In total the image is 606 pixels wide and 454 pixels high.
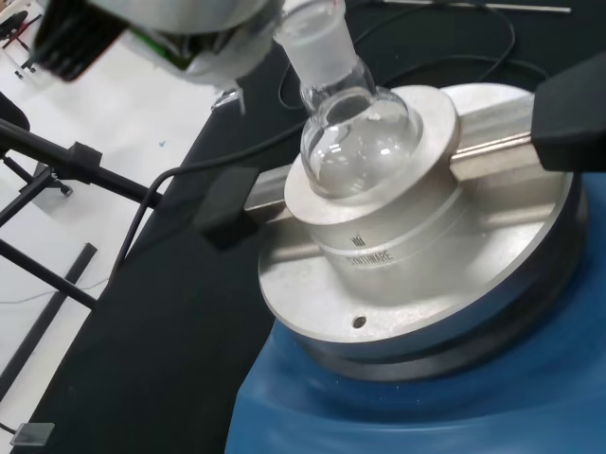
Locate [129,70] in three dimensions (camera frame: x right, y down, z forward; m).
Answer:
(-1.096, -0.982, 3.621)

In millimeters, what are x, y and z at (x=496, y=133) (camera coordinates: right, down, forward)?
(72, -36, 221)

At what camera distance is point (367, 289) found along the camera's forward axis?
23.2cm

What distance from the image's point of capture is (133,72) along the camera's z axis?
3524mm

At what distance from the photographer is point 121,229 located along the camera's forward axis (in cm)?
235.0

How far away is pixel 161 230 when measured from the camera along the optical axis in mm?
561

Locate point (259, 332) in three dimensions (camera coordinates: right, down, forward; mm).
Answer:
(-30, 70, 383)

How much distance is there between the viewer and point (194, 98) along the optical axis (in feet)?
8.916

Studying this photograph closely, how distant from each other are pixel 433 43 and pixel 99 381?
0.398 m

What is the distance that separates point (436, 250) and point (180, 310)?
0.277 metres

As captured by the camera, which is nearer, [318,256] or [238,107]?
[318,256]

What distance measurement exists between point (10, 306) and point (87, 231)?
49.3cm

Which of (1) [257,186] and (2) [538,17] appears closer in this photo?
(1) [257,186]

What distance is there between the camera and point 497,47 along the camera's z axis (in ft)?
1.504

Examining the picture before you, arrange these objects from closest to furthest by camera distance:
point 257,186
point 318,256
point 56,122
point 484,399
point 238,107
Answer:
point 484,399
point 318,256
point 257,186
point 238,107
point 56,122

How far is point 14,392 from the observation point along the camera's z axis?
6.529ft

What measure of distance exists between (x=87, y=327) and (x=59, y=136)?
322.7 cm

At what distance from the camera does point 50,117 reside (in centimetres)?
376.3

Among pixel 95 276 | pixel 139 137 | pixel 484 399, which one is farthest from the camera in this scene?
pixel 139 137

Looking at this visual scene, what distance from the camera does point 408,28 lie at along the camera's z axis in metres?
0.564

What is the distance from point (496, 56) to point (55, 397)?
439 mm

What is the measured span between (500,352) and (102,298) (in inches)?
16.00

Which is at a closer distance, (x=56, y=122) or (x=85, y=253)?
(x=85, y=253)
